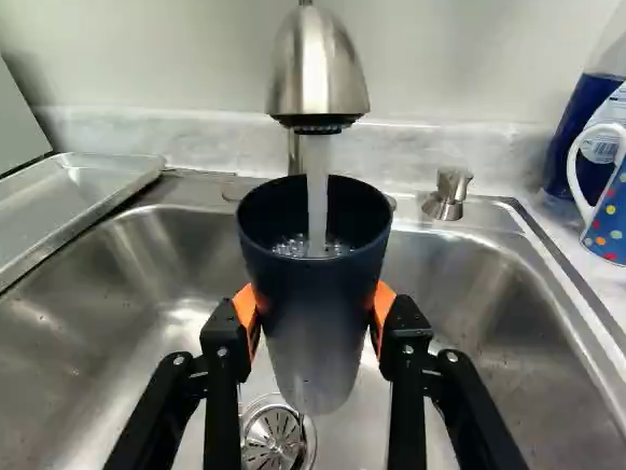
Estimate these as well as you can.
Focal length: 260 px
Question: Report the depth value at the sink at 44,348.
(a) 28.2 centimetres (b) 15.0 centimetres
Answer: a

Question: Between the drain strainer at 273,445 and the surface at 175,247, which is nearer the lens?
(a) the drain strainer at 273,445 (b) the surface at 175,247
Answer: a

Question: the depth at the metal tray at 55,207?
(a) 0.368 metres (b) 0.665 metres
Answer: a

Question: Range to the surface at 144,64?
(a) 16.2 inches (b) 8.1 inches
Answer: a

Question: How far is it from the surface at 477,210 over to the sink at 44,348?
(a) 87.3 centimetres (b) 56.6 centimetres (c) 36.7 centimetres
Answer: b

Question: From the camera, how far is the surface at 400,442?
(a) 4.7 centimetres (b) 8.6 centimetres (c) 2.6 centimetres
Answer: b

